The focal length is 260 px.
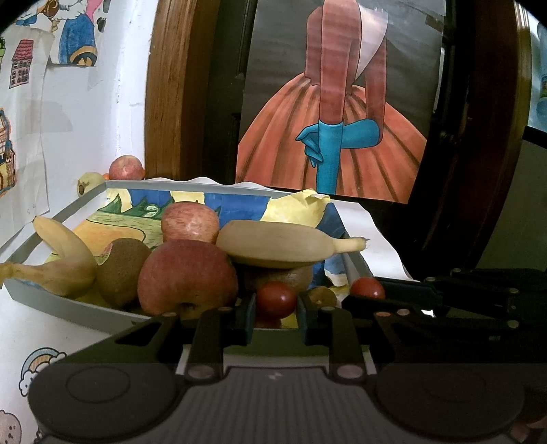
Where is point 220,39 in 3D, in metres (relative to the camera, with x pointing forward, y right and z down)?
(0.500, -0.144, -0.517)

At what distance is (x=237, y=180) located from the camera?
72.1 centimetres

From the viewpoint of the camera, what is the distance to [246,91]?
0.585 meters

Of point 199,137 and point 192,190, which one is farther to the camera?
point 199,137

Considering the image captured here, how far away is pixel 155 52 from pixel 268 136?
1.264 ft

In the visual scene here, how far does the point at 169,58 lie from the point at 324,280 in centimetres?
46.3

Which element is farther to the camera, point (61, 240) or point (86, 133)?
point (86, 133)

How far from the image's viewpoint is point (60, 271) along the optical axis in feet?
0.432

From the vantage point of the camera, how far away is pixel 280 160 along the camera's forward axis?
69.7 centimetres

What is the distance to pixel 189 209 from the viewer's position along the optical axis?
0.213m

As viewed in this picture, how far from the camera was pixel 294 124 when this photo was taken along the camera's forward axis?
64.6 centimetres

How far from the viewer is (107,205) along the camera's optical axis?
0.333 m

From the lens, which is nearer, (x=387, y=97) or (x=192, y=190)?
(x=192, y=190)

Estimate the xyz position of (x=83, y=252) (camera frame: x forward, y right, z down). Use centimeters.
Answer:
(18.5, -17.8, 1.4)

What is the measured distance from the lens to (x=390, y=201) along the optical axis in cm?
79.7

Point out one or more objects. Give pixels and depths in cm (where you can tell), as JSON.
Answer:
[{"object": "large dress drawing", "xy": [335, 137], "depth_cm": 67.1}, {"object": "cherry tomato", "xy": [275, 300], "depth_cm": 15.0}, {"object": "pale pear", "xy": [87, 183], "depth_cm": 31.4}, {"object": "grey tray", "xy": [51, 297]}]

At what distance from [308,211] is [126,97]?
16.43 inches

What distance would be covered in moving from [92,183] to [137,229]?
0.140m
